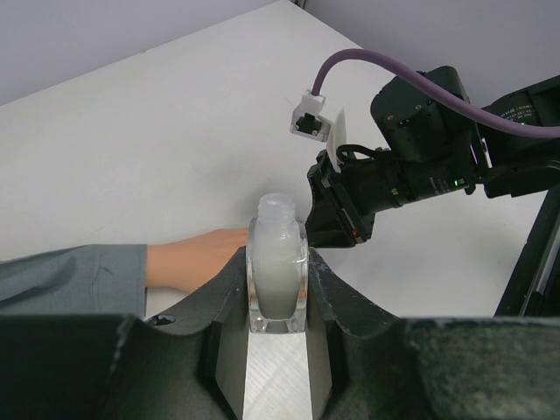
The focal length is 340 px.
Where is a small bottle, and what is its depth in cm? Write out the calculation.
Position in the image: (276, 241)
Opposite edges: (276, 193), (276, 332)
Span in the image = 332 - 193 = 139 px
True span ~ 5.1 cm
Depth = focal length * true span / span in the image = 340 * 5.1 / 139 = 12.5 cm
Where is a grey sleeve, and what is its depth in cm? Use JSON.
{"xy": [90, 279], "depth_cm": 33.1}
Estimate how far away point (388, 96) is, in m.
0.271
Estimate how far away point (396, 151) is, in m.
0.288
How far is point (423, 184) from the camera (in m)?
0.298
